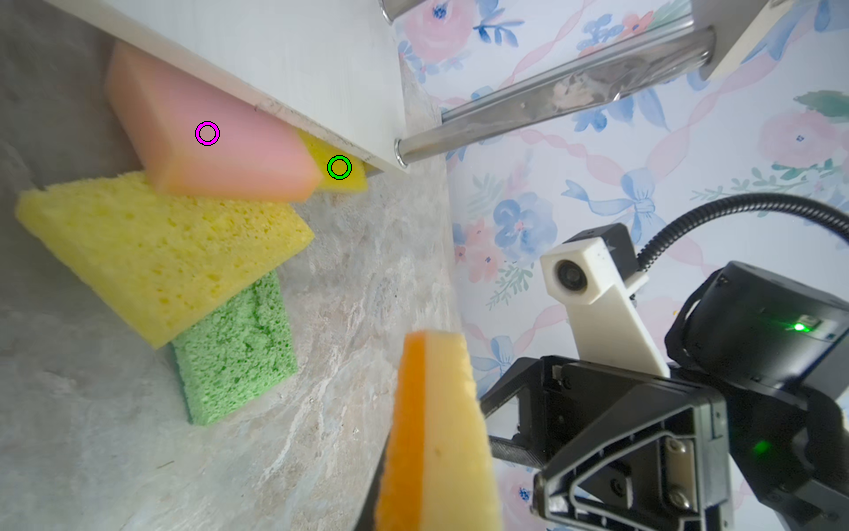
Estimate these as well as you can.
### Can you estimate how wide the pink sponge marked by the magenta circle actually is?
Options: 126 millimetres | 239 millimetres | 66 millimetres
66 millimetres

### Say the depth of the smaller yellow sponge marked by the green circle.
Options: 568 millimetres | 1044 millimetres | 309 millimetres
309 millimetres

